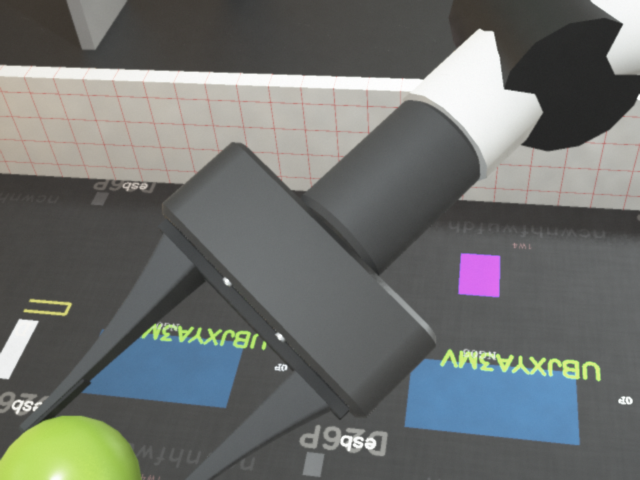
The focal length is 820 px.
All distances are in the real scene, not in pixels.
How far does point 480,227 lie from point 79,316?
42.6 centimetres

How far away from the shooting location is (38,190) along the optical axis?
0.974 metres

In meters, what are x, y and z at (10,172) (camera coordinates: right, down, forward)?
(-0.376, -0.082, 0.999)

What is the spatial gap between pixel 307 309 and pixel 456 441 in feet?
1.284

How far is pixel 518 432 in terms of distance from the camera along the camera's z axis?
0.699 m

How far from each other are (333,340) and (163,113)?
599 millimetres

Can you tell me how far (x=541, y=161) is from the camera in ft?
2.798

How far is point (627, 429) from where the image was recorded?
0.694 metres

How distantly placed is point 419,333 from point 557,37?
0.141 meters

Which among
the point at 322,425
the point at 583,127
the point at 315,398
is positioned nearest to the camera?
the point at 315,398

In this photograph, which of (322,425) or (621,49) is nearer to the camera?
(621,49)

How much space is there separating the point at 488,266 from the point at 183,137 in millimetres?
360

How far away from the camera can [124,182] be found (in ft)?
3.192

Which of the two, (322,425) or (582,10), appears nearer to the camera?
(582,10)

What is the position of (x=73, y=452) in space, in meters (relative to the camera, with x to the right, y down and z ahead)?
(-0.098, 0.085, 0.328)

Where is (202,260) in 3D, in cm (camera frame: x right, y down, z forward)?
(-5.3, 0.9, 36.8)

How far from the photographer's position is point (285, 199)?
1.202 ft

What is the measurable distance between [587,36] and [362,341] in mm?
164

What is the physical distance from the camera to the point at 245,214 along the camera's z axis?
36.5cm

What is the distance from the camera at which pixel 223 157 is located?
0.374m

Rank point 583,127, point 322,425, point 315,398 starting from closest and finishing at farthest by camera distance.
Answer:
point 315,398 → point 583,127 → point 322,425

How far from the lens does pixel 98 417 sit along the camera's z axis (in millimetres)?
741

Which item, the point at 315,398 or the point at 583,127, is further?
the point at 583,127
